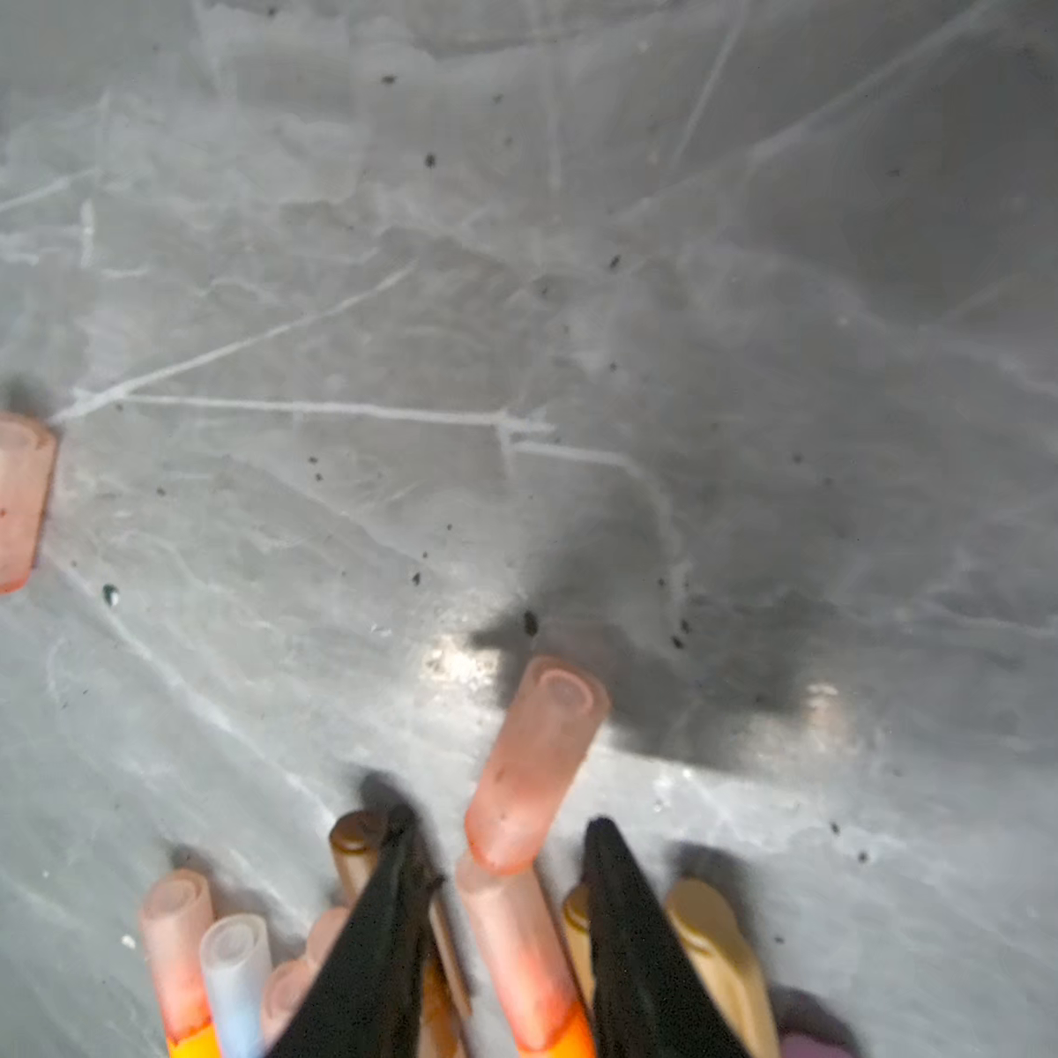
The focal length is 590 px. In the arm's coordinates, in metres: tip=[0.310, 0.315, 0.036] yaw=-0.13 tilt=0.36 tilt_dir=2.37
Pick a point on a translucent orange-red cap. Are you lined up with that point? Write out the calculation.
Translucent orange-red cap: at (535, 761)
Spot straight below the gripper: (504, 818)
Offset right in the image ≈ 0.004 m
Offset up in the image ≈ 0.010 m
Image right, in the arm's axes = (cos(yaw), sin(yaw)) = (cos(-0.13), sin(-0.13)) = (0.992, -0.130)
Image up, in the arm's axes = (-sin(yaw), cos(yaw)) = (0.130, 0.992)
Move = offset right × image right + offset up × image up = 0.004 × (0.992, -0.130) + 0.010 × (0.130, 0.992) = (0.005, 0.009) m
Target = tip + move = (0.310, 0.315) + (0.005, 0.009) = (0.315, 0.324) m
Distance to move = √(0.005² + 0.009²) = 0.010 m
Lined up (within 0.02 m)? 0.010 < 0.02, so yes
